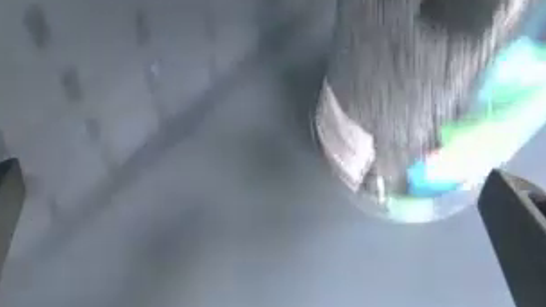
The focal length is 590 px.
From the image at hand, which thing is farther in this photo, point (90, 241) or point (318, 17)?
point (318, 17)

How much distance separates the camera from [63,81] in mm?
147

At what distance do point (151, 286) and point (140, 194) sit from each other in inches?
1.33

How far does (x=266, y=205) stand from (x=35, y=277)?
85mm

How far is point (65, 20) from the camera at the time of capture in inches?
5.27

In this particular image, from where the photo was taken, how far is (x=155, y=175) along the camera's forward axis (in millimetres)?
211

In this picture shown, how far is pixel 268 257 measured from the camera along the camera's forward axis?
0.203 m

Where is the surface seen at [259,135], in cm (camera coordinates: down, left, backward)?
(-0.6, 0.6, -22.0)

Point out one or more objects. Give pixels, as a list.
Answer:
- back can (431, 69)

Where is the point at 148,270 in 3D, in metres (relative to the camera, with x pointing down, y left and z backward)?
(0.040, 0.043, -0.197)

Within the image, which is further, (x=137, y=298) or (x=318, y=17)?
(x=318, y=17)

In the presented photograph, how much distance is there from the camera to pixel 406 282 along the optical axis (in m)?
0.204

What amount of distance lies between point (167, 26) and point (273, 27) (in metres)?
0.062

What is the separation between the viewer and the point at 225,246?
20.3 cm

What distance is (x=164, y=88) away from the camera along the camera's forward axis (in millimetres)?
191

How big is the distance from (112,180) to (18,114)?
2.59 inches

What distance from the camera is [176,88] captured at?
0.197 m
